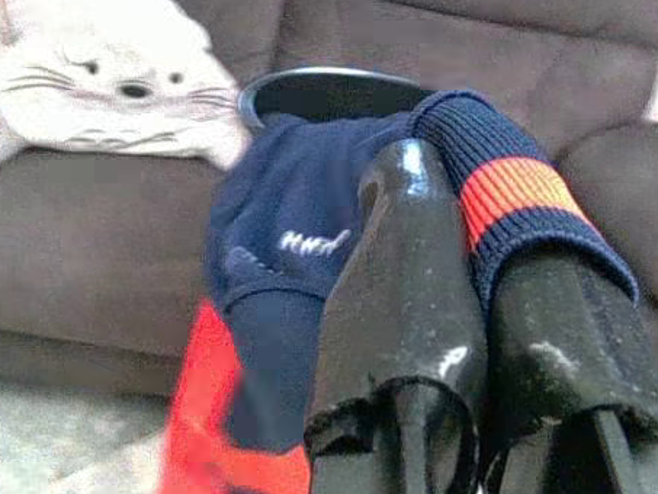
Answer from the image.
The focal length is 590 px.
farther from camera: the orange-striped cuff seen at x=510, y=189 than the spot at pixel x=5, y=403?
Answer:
No
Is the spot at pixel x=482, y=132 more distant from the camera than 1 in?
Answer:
Yes
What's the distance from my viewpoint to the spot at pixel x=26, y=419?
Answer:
108.7 cm
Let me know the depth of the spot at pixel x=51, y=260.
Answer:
86.8 cm
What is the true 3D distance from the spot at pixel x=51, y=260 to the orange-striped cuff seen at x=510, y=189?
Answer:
90.1 cm
